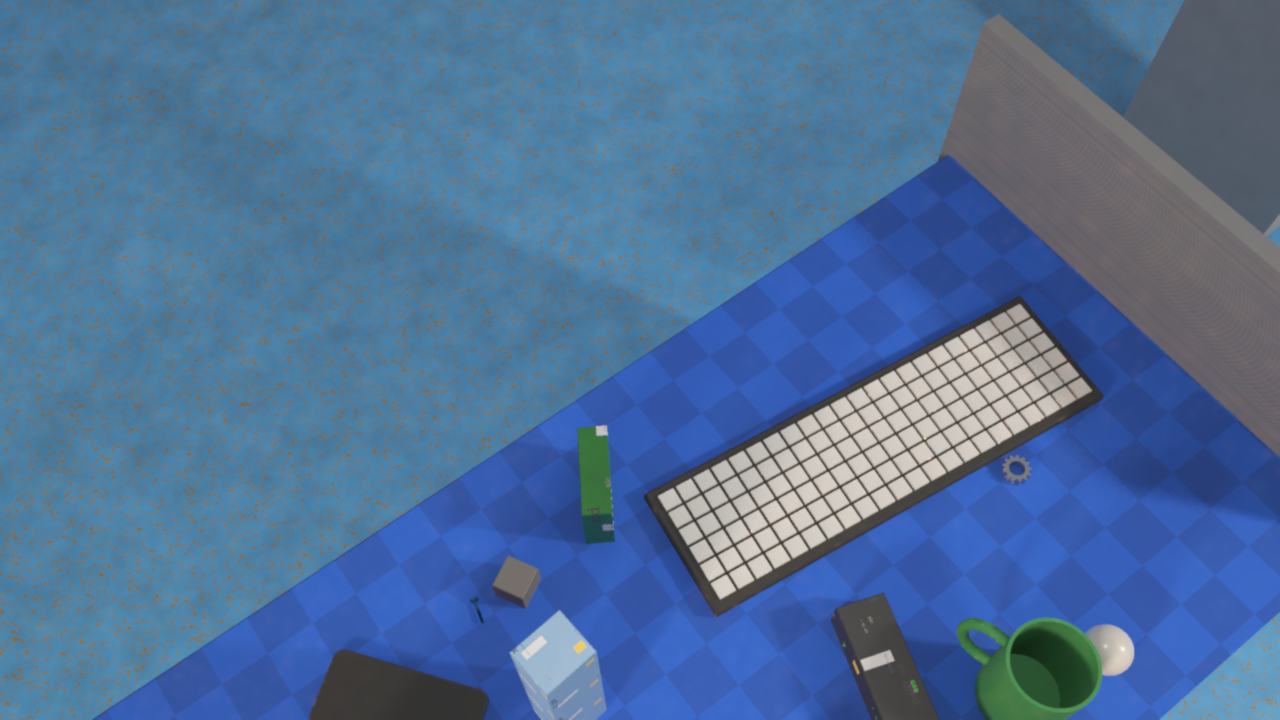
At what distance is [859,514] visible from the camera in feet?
3.590

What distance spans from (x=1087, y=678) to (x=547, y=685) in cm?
43.8

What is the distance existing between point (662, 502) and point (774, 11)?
1417mm

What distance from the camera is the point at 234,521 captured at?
1.786 m

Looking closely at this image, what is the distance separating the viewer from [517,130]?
2128 mm

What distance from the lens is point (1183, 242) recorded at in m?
1.080

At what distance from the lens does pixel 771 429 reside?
3.726ft

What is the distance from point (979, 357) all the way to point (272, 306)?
4.031 feet

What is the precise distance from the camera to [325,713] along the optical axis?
3.351ft

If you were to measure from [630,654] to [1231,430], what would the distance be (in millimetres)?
611

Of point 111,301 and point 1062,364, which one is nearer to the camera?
point 1062,364

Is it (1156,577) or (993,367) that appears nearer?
(1156,577)

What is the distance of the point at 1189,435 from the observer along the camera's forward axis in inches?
44.98

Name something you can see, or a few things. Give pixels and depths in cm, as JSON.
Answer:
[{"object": "ball", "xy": [1112, 648], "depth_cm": 100.5}, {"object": "box", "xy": [560, 672], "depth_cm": 85.0}]

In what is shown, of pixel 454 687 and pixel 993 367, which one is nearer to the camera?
pixel 454 687

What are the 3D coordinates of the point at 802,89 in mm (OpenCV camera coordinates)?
(293, -489, 2164)

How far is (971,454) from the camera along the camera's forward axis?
44.00 inches

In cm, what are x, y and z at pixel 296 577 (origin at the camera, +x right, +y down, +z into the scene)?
(-50.0, 31.6, 174.3)
